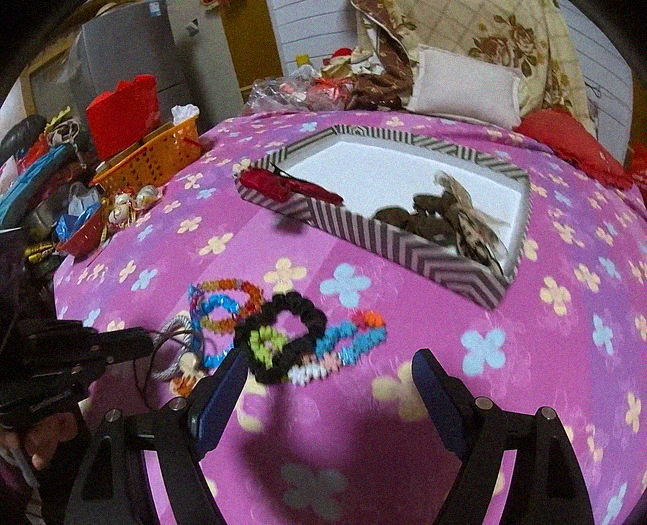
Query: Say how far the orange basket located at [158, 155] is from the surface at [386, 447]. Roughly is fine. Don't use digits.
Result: Six hundred seventy-five millimetres
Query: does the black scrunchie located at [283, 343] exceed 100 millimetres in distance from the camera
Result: Yes
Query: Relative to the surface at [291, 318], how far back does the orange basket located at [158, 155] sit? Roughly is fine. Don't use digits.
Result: Two hundred fifty-three millimetres
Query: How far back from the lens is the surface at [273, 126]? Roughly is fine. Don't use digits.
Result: Six hundred eight millimetres
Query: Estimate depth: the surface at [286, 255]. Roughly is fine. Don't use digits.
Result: Two hundred twenty-nine millimetres
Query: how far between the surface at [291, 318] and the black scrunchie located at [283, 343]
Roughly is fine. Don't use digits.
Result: Twenty-six millimetres
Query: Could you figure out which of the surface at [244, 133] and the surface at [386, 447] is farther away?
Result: The surface at [244, 133]
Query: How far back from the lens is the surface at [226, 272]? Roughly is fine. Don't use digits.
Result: Two hundred twenty-eight millimetres
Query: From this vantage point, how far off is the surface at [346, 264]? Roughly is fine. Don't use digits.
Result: Two hundred ten millimetres
